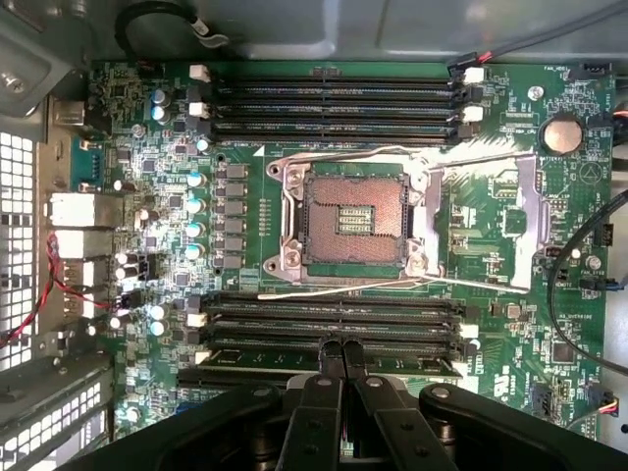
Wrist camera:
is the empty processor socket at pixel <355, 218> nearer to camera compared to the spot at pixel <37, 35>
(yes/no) No
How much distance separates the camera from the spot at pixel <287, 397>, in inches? 4.2
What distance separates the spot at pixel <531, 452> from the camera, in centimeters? 8.0
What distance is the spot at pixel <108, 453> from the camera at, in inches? 2.9
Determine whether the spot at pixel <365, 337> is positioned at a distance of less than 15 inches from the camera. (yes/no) Yes
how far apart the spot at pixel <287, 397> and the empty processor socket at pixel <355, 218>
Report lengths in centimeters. 13.0
